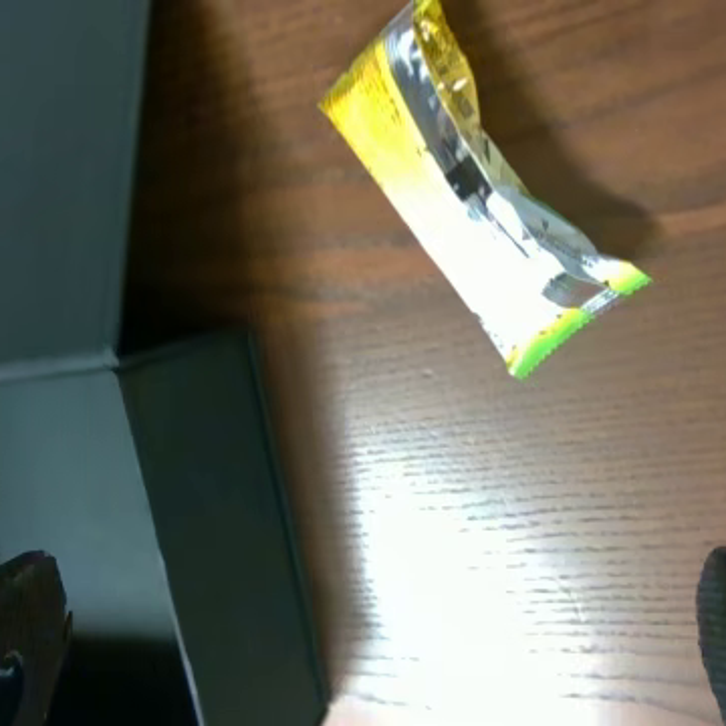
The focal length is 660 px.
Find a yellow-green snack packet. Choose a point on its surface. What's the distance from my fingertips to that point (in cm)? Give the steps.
Where the fingertips would meet: pixel (369, 600), depth: about 9.5 cm
Yellow-green snack packet: pixel (527, 271), depth: about 19.8 cm
Forward = object depth - fingertip depth = 19.8 - 9.5 = 10.3 cm
Right of the fingertips: about 4.7 cm
Down from the fingertips: about -6.2 cm
Straight-line distance = sqrt(forward^2 + right^2 + down^2) = sqrt(10.3^2 + 4.7^2 + (-6.2)^2) = 12.9 cm
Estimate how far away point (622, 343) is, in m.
0.224
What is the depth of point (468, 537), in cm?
25.7
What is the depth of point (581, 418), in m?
0.234
